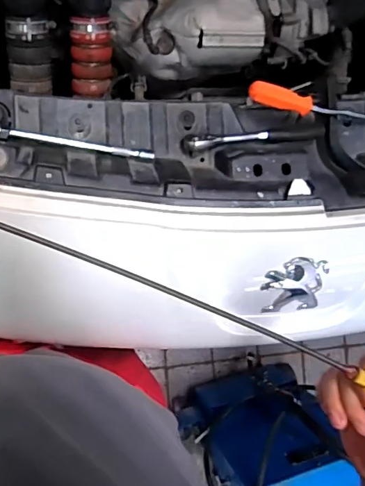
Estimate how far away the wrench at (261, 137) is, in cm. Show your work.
Opposite edges: (182, 147), (325, 131)
Real size across the line of sight ~ 19.9 cm
Apparent size = sqrt((325 - 182)**2 + (147 - 131)**2) = 144 px
Focal length ~ 470 px
Distance from the camera = focal length * real size / apparent size = 470 * 19.9 / 144 = 65.0 cm
